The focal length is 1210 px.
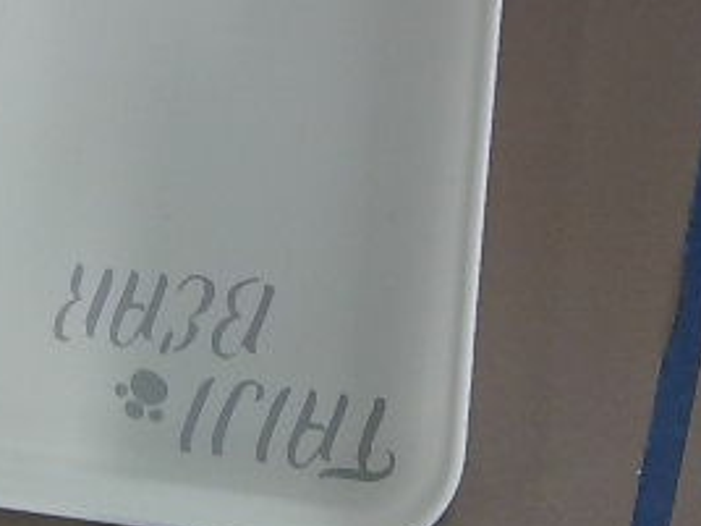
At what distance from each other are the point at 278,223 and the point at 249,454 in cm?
6.8

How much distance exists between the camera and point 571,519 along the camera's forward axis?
1.163 feet

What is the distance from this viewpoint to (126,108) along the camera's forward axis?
0.352 metres

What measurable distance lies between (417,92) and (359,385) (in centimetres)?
8.6

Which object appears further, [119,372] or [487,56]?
[119,372]

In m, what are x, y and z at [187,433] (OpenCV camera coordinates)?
(-0.048, 0.050, 0.364)

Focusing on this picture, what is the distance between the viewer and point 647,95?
33.4 cm

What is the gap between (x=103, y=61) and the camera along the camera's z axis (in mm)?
350

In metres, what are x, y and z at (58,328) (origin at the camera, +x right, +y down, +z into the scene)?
(-0.088, 0.019, 0.364)

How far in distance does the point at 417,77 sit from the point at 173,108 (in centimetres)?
7.2

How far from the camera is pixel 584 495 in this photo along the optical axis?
13.89 inches

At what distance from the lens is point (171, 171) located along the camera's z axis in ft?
1.157

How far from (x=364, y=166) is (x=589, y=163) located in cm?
6.3

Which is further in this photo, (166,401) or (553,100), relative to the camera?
(166,401)

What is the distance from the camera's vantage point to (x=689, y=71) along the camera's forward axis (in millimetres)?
331

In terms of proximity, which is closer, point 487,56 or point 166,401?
point 487,56

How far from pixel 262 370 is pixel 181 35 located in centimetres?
10.1

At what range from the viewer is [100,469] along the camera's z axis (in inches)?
14.51

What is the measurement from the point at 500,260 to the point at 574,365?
1.39 inches

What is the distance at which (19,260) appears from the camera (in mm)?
363

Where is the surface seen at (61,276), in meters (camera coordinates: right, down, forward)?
(-0.087, 0.004, 0.362)
